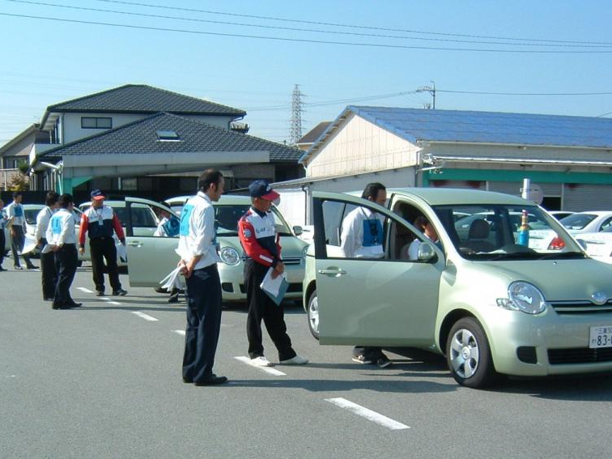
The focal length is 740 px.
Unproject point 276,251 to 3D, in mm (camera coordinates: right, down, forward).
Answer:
(-297, 220, 7486)

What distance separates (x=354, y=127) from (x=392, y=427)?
27.8 metres

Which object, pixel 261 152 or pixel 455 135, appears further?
pixel 261 152

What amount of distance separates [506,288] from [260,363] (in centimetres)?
266

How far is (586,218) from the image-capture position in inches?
659

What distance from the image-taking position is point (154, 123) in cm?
3934

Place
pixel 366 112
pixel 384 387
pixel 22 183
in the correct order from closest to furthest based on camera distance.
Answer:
pixel 384 387, pixel 366 112, pixel 22 183

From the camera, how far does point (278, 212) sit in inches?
500

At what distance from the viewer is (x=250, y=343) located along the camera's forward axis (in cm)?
762

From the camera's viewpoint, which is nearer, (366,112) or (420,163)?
(420,163)

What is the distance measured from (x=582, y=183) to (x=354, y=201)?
2286 cm

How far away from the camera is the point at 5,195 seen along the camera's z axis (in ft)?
128

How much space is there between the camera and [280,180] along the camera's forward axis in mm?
40302

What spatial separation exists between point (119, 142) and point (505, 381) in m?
31.7

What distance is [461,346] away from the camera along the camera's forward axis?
21.6 ft

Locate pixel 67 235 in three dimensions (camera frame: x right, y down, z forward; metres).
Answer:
(-3.74, 0.09, 11.65)

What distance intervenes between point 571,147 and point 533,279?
23273 mm

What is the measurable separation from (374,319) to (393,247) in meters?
1.04

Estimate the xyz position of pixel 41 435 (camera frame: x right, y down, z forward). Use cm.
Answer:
(-187, 145, 524)

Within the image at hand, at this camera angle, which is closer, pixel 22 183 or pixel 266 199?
pixel 266 199

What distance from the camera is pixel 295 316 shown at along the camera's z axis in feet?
36.3

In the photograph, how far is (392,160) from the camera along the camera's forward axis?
93.1ft

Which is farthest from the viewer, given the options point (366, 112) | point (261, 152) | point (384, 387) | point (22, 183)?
point (22, 183)
